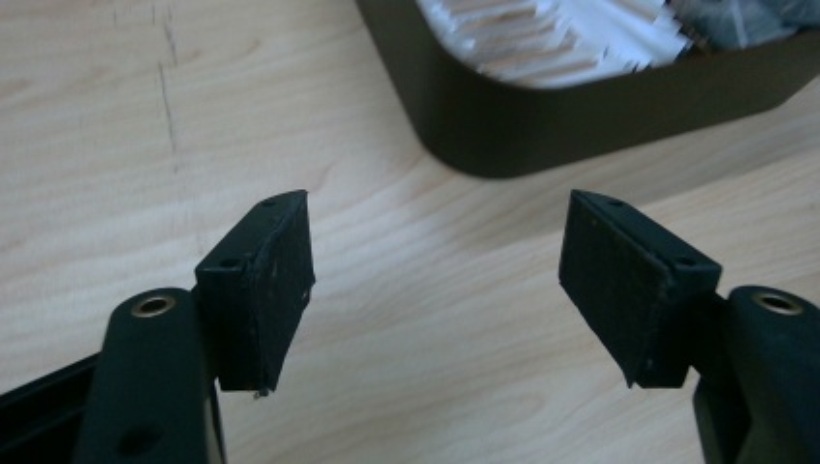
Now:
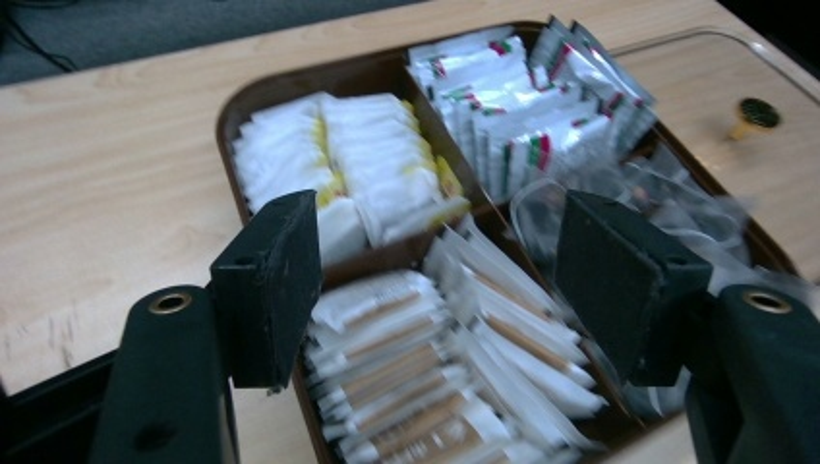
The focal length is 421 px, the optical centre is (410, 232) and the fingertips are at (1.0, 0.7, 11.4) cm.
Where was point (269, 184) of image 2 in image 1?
out of view
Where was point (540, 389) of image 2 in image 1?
[623, 27]
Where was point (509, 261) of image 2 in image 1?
out of view
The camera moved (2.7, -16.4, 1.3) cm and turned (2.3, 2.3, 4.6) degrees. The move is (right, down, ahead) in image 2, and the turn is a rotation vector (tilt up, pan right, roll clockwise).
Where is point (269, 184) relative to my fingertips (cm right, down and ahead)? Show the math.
Same point in image 1: out of view, so can't triangulate
Estimated depth ≈ 24.0 cm
Right of the camera = (x − centre x) × depth / focal length = (269 − 410) × 24.0 / 421 = -8.0 cm
Down from the camera = (y − centre y) × depth / focal length = (184 − 232) × 24.0 / 421 = -2.7 cm
From the fingertips = (right, down, depth) − fingertips = (-8.0, -2.7, 24.0) − (1.0, 0.7, 11.4) = (-9.0, -3.4, 12.6) cm
If I closed now, would that point be between the fingertips? no
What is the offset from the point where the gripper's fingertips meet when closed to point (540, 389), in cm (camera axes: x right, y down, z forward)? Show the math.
Same point in image 1: (623, 27)
Lens distortion: small
Without the rotation = (623, 27) rotated by (-2.3, -2.3, -4.6) degrees = (583, 36)
Shift in y = 36 − 389 = -353 px
Pixels from centre = 36 − 232 = -196 px
Depth = (focal length × move down − pixels from centre × move ahead) / shift = (421 × (-16.4) − (-196) × 1.3) / (-353) = (-6904.4 − (-254.8)) / (-353) = -6649.6 / (-353) = 18.8 cm
Right of the camera = (x − centre x) × depth / focal length = (540 − 410) × 18.8 / 421 = 5.8 cm
Down from the camera = (y − centre y) × depth / focal length = (389 − 232) × 18.8 / 421 = 7.0 cm
From the fingertips = (right, down, depth) − fingertips = (5.8, 7.0, 18.8) − (1.0, 0.7, 11.4) = (4.8, 6.3, 7.4) cm
If I closed now, would that point be between the fingertips? no
